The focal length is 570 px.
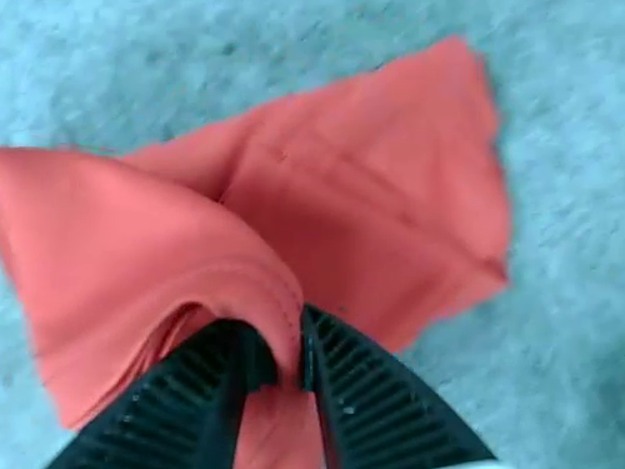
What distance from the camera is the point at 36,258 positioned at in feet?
0.525

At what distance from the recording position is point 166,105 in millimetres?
229

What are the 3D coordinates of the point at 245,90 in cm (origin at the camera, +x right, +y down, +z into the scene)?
(-2.7, -5.9, 23.1)

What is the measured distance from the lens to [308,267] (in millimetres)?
212

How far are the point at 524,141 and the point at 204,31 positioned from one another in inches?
5.53

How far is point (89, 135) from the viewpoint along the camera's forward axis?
0.746ft

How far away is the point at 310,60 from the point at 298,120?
0.129 feet

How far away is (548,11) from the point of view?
23.8cm

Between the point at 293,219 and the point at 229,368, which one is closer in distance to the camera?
the point at 229,368

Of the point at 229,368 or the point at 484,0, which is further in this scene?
the point at 484,0

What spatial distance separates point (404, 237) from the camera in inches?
8.50

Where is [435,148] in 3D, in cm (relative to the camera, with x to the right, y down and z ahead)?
(4.6, -3.3, 21.4)

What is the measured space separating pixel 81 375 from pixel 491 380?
0.167 m

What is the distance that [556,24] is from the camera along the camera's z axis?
23.9 centimetres

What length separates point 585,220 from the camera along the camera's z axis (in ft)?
0.806

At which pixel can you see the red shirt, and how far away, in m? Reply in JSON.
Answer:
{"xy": [356, 194], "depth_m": 0.212}
